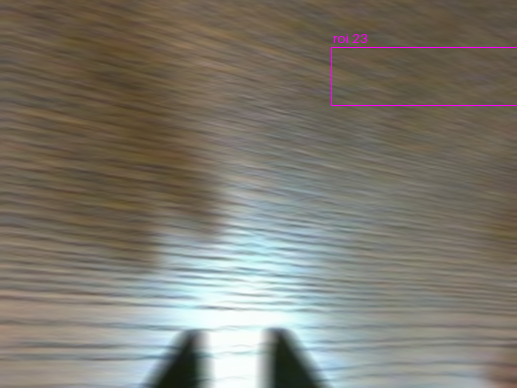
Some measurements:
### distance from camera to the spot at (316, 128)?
10.2 cm

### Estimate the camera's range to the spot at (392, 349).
14.8 cm

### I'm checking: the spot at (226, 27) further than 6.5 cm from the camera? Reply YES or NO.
YES

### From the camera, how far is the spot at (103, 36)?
7.9 cm

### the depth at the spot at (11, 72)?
7.6 cm

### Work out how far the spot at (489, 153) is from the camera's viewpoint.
12.3 cm

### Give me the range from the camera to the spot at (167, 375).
7.2 cm

